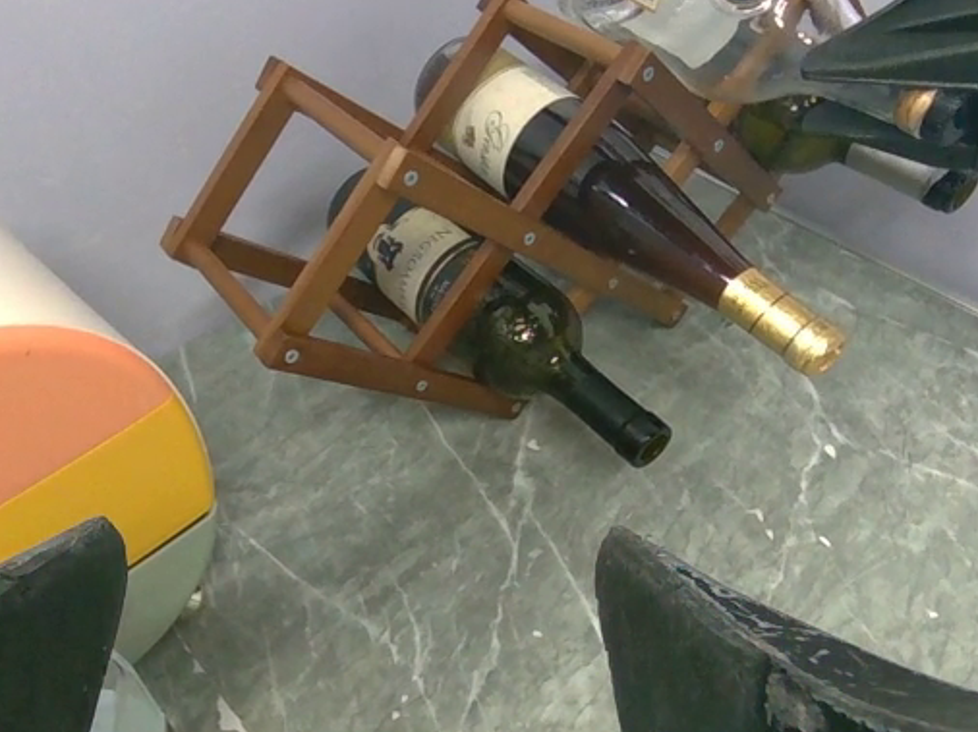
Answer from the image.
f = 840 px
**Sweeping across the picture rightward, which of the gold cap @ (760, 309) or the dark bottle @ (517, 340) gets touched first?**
the dark bottle

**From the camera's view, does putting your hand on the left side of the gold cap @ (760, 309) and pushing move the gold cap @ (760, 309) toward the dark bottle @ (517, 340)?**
no

